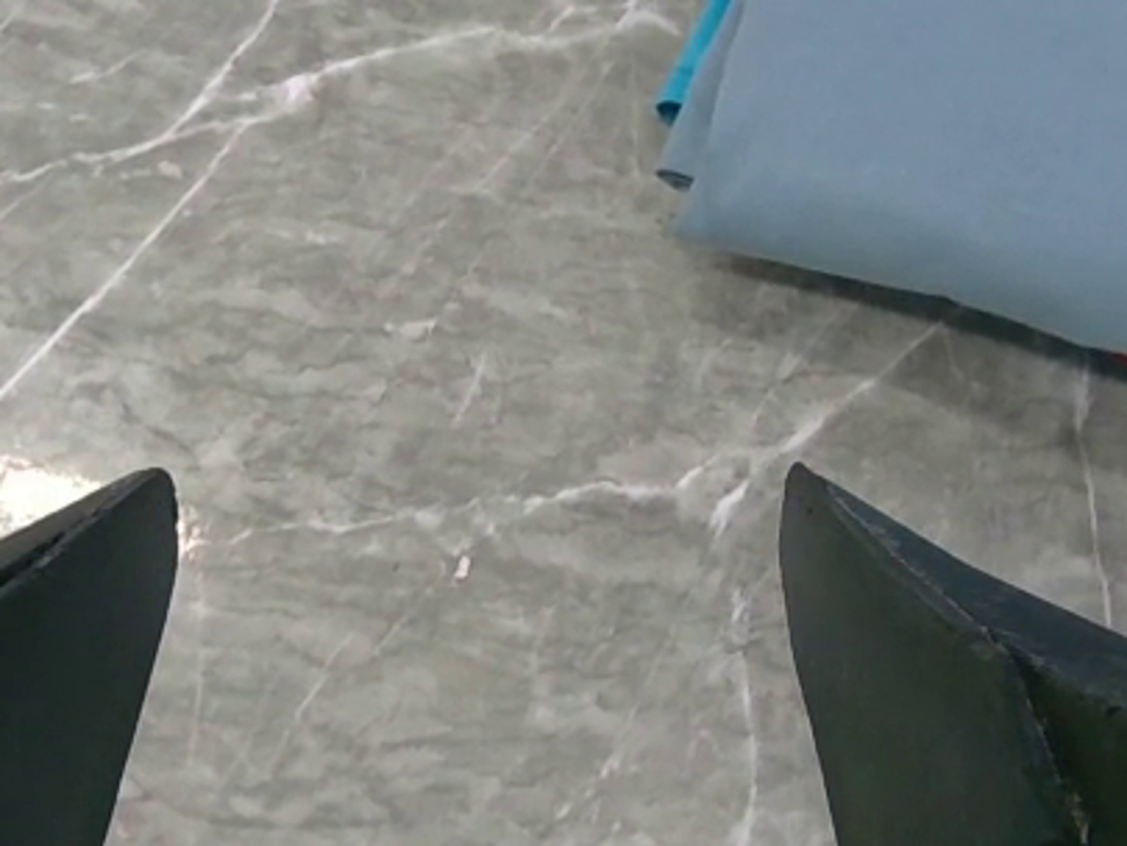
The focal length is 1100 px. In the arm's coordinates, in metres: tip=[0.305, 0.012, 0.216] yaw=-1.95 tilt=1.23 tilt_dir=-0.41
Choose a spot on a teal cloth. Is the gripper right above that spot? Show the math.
Teal cloth: pixel (1036, 62)
Spot straight below the gripper: (438, 651)
Gap right in the image ≈ 0.176 m
Gap up in the image ≈ 0.168 m
Image right, in the arm's axes = (cos(yaw), sin(yaw)) = (cos(-1.95), sin(-1.95)) = (-0.370, -0.929)
Image up, in the arm's axes = (-sin(yaw), cos(yaw)) = (0.929, -0.370)
Move = gap right · image right + gap up · image up = 0.176 · (-0.370, -0.929) + 0.168 · (0.929, -0.370) = (0.091, -0.226) m
New position = tip + move = (0.305, 0.012) + (0.091, -0.226) = (0.396, -0.214) m
Distance to move = √(0.091² + (-0.226)²) = 0.244 m
Lined up (within 0.02 m)? 0.244 ≥ 0.02, so no
